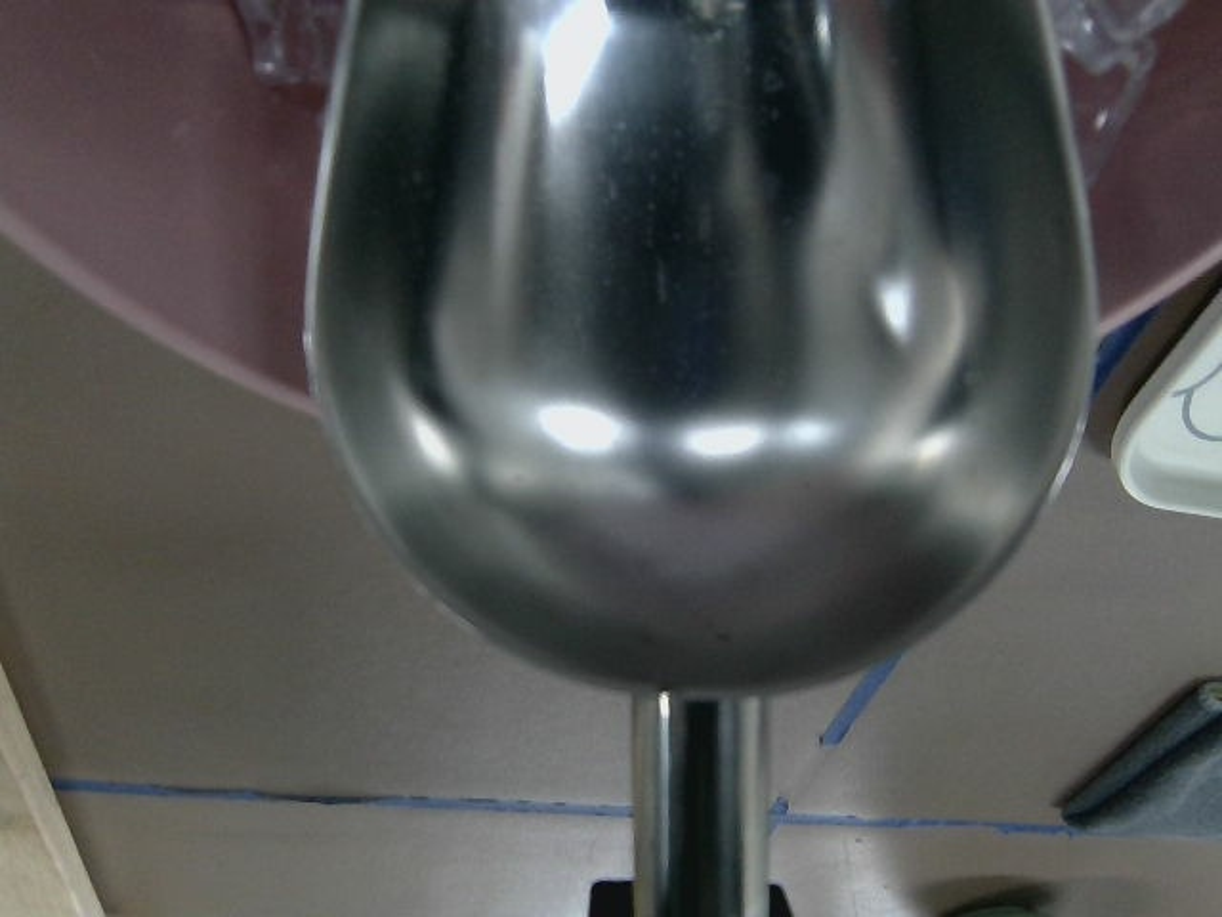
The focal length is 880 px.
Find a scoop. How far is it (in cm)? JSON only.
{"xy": [701, 295], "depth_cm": 8.9}
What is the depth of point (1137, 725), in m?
0.413
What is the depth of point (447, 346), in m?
0.091
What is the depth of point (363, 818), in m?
0.422
